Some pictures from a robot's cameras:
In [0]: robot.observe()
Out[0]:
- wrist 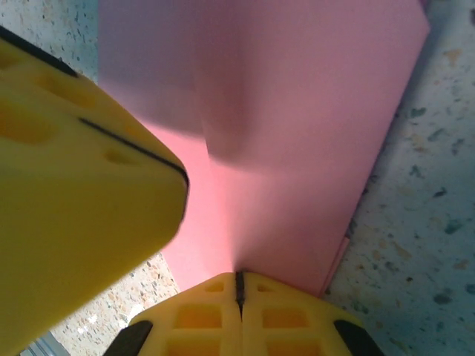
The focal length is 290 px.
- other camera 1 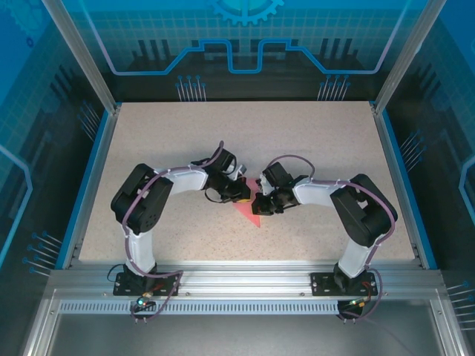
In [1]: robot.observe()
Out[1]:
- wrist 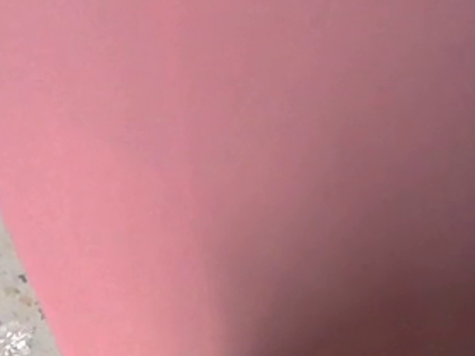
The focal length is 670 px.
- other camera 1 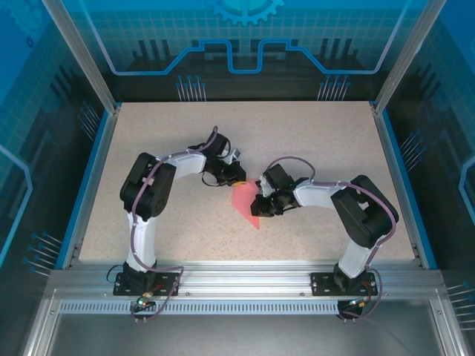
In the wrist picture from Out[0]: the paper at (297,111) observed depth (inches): 2.7
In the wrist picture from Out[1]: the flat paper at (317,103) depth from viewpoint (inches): 2.9
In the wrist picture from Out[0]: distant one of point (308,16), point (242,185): point (242,185)
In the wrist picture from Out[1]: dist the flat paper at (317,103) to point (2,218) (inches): 2.6
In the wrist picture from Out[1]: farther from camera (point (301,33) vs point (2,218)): point (2,218)
